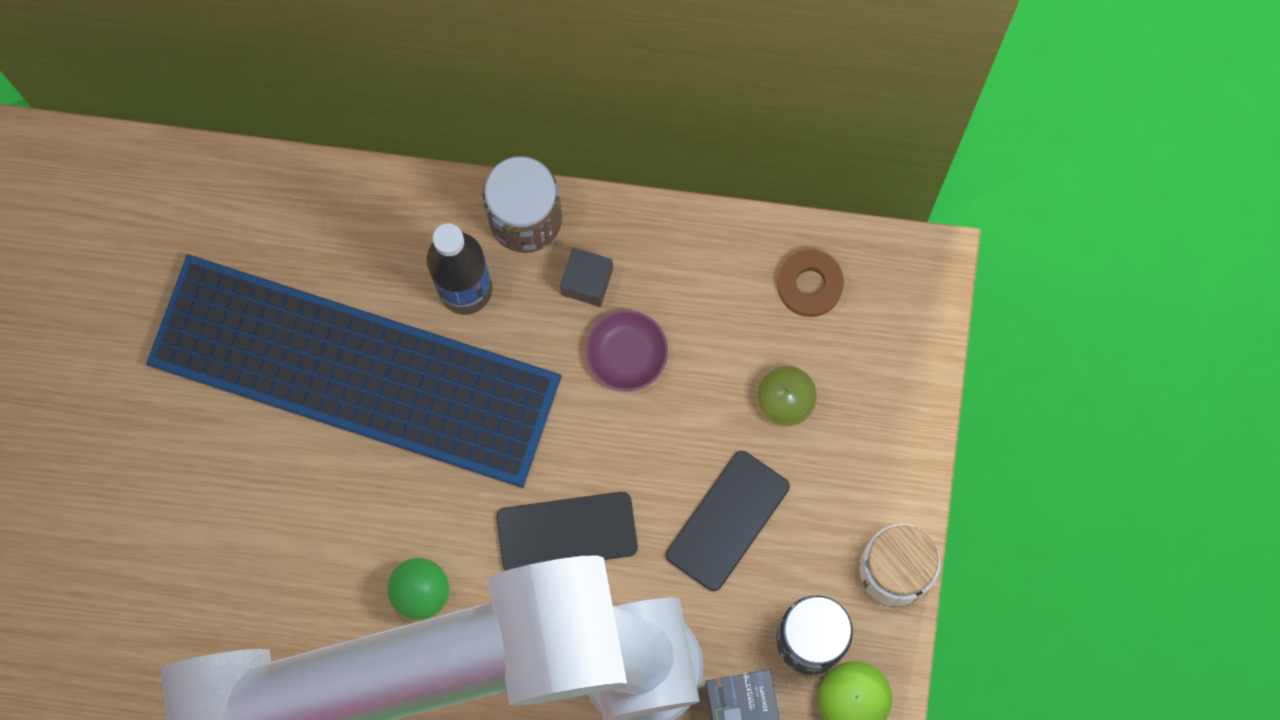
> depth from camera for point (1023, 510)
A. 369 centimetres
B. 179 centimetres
A.
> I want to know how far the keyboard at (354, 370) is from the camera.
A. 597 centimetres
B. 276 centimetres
B.
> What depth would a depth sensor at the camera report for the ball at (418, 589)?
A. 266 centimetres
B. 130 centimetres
A.
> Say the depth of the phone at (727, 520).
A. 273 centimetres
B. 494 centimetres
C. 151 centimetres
A.
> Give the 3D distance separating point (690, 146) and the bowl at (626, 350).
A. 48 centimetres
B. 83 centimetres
B.
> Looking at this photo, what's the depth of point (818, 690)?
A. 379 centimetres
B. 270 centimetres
B.
